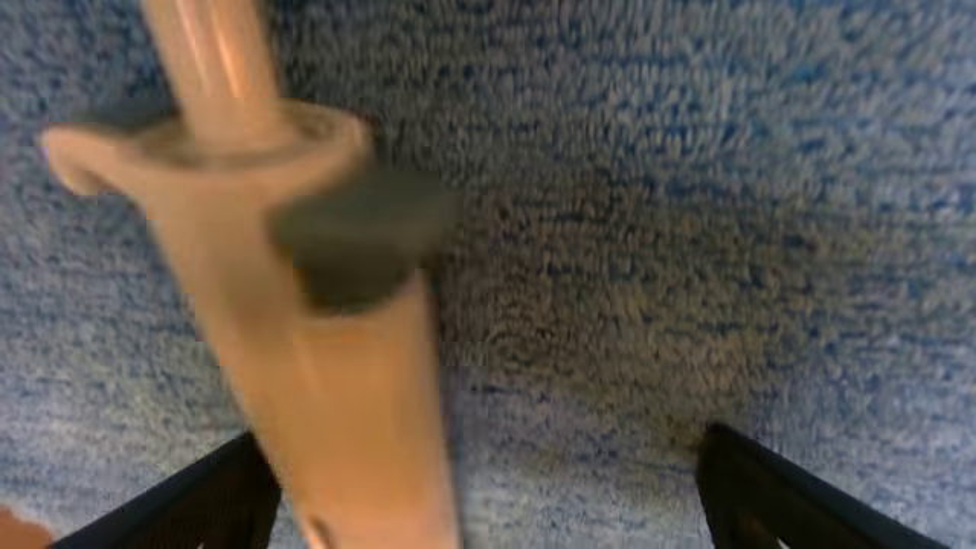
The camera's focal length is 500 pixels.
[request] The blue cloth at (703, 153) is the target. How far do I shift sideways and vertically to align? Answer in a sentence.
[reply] Move 0.031 metres to the right and 0.060 metres up.
